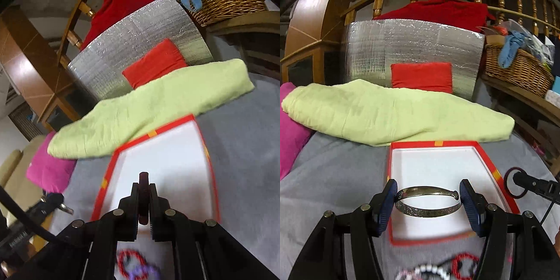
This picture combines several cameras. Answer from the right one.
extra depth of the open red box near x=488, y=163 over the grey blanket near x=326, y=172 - 5.6 cm
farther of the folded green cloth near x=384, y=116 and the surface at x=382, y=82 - the surface at x=382, y=82
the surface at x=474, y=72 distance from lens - 84.3 cm
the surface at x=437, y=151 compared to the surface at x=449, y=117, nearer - the surface at x=437, y=151
